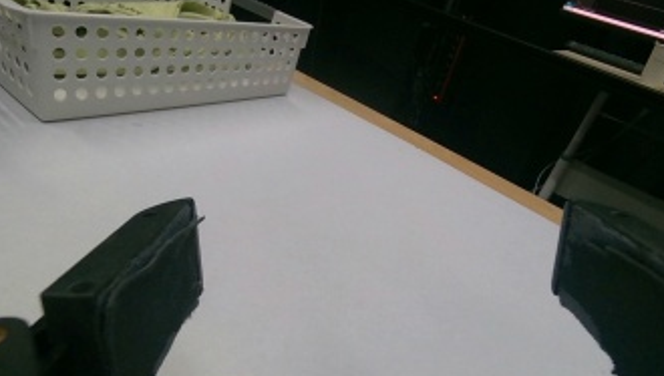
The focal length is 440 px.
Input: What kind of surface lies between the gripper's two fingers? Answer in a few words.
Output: A plain white tabletop
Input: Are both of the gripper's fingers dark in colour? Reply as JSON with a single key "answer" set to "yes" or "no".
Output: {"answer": "yes"}
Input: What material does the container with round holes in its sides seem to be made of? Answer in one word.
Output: Plastic
Input: Which is nearer to the camera, would you say: the surface at 216,224 or the surface at 117,63? Answer in a sentence.
Output: Of the two, the surface at 216,224 and the surface at 117,63, the one nearest the camera is the surface at 216,224.
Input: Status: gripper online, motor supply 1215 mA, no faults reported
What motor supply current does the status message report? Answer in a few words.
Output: 1215 mA
Input: Distance from camera to the basket at pixel 117,49 minus distance to the surface at 204,204: what is it (mm)? Answer in a sentence.
Output: The basket at pixel 117,49 is farther from the camera than the surface at 204,204 by 46mm.
